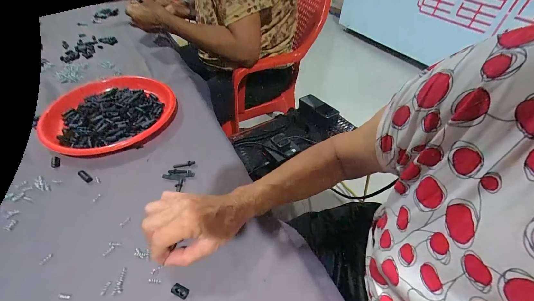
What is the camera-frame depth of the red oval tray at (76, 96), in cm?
44.4
